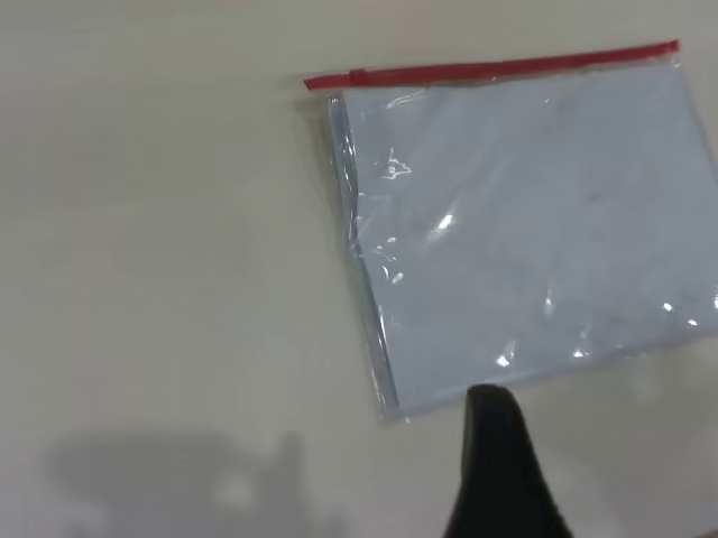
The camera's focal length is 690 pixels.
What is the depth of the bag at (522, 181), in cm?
47.9
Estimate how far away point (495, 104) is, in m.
0.472
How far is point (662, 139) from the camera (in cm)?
50.0
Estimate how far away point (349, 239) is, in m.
0.433
